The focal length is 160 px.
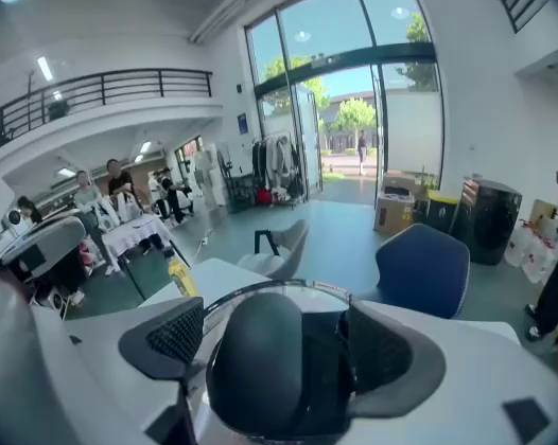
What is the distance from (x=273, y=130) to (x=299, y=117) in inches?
33.50

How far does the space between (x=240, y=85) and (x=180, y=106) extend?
167.9 cm

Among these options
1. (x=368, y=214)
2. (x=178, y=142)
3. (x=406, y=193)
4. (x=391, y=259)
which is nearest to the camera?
(x=391, y=259)

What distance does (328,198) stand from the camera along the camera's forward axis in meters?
4.078

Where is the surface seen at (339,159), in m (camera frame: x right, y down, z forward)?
(1.459, -1.503, 3.573)

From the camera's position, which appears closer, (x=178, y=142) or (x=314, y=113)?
(x=314, y=113)

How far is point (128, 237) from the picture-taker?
1460mm

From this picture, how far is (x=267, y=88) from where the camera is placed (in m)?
3.363

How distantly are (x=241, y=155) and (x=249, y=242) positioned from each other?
301.2cm

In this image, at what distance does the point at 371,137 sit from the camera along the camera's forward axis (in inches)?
111.98

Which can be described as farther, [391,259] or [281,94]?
[281,94]

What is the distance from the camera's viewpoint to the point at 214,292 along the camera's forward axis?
601 mm

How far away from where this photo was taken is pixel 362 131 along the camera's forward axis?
9.590 feet

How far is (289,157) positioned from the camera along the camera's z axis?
340.9 centimetres

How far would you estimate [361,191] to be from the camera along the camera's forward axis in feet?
11.644

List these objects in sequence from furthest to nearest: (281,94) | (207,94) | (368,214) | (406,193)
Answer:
1. (207,94)
2. (281,94)
3. (368,214)
4. (406,193)

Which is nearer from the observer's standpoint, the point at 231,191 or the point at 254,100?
the point at 254,100

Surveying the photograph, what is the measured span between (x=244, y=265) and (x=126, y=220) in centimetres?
226.7

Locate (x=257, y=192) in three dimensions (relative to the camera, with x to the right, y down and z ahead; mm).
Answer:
(-606, -847, 4422)

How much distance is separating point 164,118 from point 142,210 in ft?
8.751

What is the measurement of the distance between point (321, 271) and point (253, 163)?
3211 mm

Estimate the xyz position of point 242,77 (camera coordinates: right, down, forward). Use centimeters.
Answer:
(-93.2, -381.4, 332.0)

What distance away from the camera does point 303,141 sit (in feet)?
11.764
